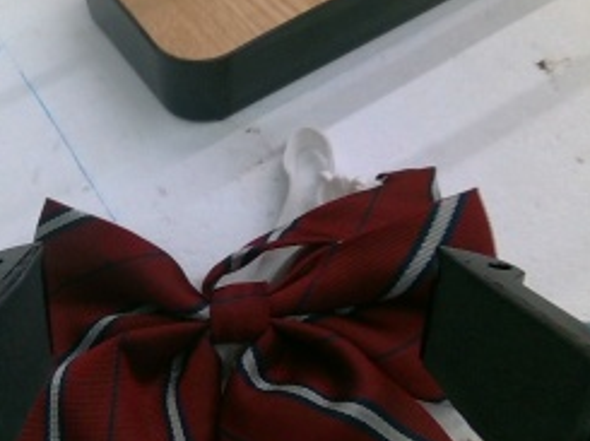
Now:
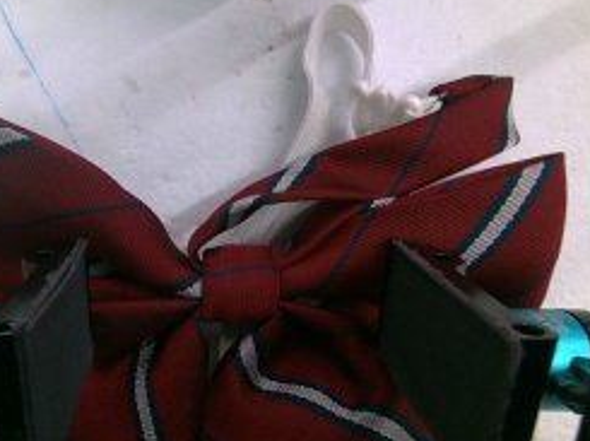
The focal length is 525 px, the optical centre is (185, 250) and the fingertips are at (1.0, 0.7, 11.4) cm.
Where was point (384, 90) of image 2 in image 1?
[340, 176]
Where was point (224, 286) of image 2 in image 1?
[226, 309]
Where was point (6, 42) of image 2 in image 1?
[74, 170]
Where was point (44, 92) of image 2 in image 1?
[99, 200]
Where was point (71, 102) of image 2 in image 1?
[118, 205]
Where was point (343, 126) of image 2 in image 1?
[314, 200]
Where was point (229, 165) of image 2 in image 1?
[235, 239]
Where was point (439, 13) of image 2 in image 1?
[381, 132]
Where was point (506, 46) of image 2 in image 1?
[435, 150]
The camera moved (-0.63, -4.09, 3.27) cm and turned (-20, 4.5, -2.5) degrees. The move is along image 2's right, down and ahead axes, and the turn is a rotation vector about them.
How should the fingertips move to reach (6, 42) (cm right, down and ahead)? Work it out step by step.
In image 1: (74, 170)
Lens distortion: small
Without the rotation = (74, 170) rotated by (20, -4.5, 2.5) degrees = (21, -48)
Shift in y = -48 - 42 = -90 px
Pixels from centre = -48 - 250 = -298 px
Depth = (focal length * move down - pixels from centre * move ahead) / shift = (525 * (-4.09) - (-298) * 3.27) / (-90) = (-2147.25 - (-974.46)) / (-90) = -1172.79 / (-90) = 13.0 cm
Right of the camera = (x - centre x) * depth / focal length = (6 - 185) * 13.0 / 525 = -4.4 cm
Down from the camera = (y - centre y) * depth / focal length = (42 - 250) * 13.0 / 525 = -5.2 cm
From the fingertips = (right, down, depth) - fingertips = (-4.4, -5.2, 13.0) - (1.0, 0.7, 11.4) = (-5.4, -5.9, 1.6) cm
Between the fingers? no
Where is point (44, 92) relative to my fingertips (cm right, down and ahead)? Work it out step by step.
In image 1: (99, 200)
Lens distortion: small
Without the rotation = (99, 200) rotated by (20, -4.5, 2.5) degrees = (51, -8)
Shift in y = -8 - 92 = -100 px
Pixels from centre = -8 - 250 = -258 px
Depth = (focal length * move down - pixels from centre * move ahead) / shift = (525 * (-4.09) - (-258) * 3.27) / (-100) = (-2147.25 - (-843.66)) / (-100) = -1303.59 / (-100) = 13.0 cm
Right of the camera = (x - centre x) * depth / focal length = (44 - 185) * 13.0 / 525 = -3.5 cm
Down from the camera = (y - centre y) * depth / focal length = (92 - 250) * 13.0 / 525 = -3.9 cm
From the fingertips = (right, down, depth) - fingertips = (-3.5, -3.9, 13.0) - (1.0, 0.7, 11.4) = (-4.5, -4.6, 1.6) cm
Between the fingers? no
